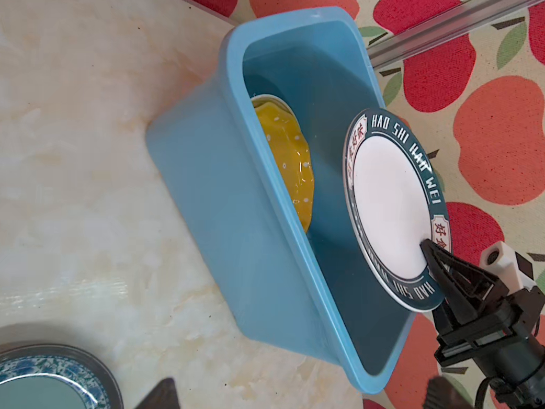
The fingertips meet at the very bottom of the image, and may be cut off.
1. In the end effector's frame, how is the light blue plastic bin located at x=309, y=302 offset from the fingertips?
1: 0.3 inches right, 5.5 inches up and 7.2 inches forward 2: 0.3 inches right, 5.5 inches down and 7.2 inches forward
2
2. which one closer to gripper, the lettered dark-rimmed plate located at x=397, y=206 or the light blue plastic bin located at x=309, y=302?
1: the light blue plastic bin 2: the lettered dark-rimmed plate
1
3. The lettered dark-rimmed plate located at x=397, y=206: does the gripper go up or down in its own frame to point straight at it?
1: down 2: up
1
